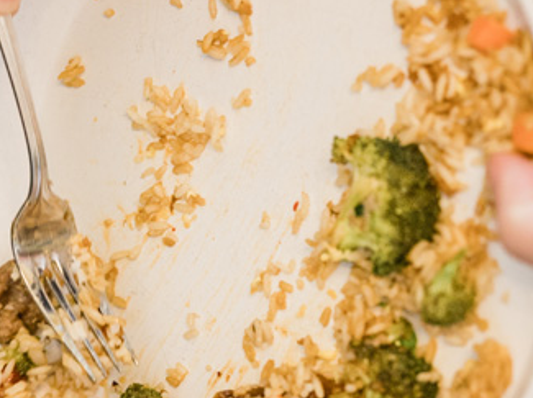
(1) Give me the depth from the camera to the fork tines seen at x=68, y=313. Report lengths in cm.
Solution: 59.8 centimeters
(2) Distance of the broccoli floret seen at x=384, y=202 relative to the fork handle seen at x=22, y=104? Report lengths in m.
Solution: 0.141 meters
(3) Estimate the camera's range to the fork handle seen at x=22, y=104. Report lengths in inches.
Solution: 22.6 inches
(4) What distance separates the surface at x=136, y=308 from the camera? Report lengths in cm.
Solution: 62.0 centimeters
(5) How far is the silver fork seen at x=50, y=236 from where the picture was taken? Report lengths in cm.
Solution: 59.8 centimeters
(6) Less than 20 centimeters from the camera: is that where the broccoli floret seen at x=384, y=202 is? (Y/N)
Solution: N
